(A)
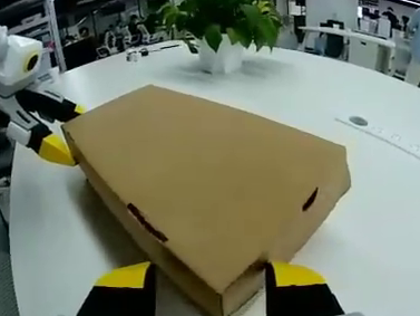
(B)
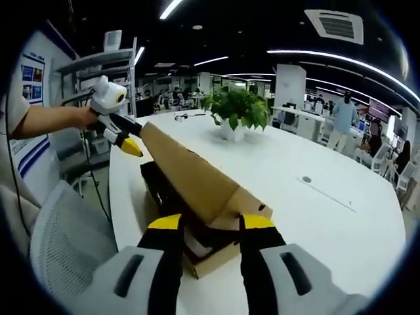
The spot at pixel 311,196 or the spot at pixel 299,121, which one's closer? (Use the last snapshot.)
the spot at pixel 311,196

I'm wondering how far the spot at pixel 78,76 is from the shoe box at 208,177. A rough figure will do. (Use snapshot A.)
approx. 123 centimeters

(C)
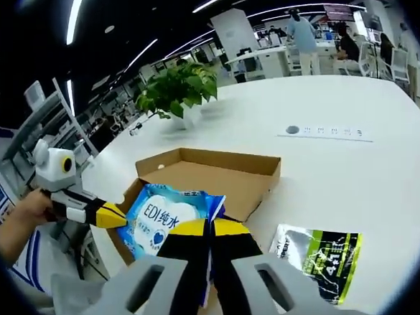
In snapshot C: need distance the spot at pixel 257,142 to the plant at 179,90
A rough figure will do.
approx. 36 centimeters

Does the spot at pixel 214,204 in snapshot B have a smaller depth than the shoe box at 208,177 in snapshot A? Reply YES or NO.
YES

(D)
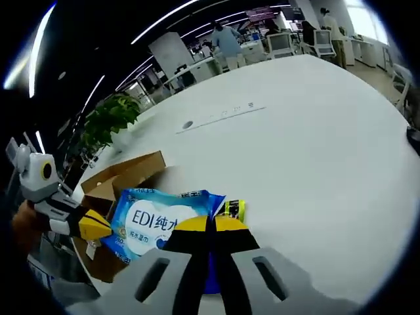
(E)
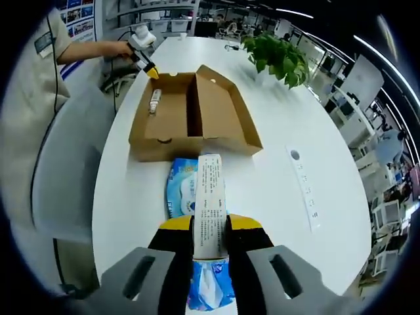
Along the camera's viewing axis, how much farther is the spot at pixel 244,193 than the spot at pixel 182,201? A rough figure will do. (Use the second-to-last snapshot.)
approx. 6 centimeters

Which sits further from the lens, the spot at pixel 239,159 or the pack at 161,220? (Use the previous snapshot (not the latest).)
the spot at pixel 239,159

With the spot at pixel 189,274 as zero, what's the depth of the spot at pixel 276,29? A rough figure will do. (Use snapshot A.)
approx. 50 centimeters

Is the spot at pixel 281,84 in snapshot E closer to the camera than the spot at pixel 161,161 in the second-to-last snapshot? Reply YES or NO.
NO

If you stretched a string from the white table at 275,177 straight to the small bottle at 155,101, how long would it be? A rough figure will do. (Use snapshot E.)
approx. 43 centimeters

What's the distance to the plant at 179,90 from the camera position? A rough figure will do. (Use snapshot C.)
approx. 54 centimeters

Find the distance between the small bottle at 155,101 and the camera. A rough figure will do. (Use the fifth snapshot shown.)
approx. 39 centimeters

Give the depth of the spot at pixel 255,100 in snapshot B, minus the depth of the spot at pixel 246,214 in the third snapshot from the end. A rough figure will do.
45 centimeters

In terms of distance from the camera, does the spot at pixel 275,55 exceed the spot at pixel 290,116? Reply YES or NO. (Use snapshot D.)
YES

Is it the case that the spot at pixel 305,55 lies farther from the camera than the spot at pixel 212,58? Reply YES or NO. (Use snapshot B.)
NO

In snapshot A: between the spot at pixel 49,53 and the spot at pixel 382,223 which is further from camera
the spot at pixel 49,53

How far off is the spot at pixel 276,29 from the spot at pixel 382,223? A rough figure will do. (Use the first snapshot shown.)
approx. 61 centimeters

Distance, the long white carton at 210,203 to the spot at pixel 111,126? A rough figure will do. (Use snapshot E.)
approx. 45 centimeters

